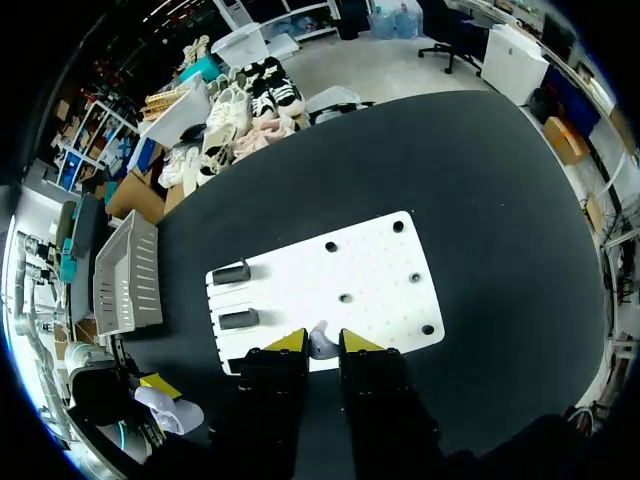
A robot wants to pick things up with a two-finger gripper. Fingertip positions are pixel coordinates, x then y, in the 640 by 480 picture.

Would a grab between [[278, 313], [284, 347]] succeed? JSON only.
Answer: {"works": false, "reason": "misses"}

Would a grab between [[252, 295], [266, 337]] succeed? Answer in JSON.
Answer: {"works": true}

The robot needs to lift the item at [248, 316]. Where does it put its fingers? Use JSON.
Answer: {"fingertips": [[242, 303], [248, 334]]}

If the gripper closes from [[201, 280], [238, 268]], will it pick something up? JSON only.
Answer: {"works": false, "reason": "finger_hits_object"}

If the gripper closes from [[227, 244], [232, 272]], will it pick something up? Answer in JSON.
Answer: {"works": false, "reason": "finger_hits_object"}

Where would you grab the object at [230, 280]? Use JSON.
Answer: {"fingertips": [[234, 260], [240, 290]]}

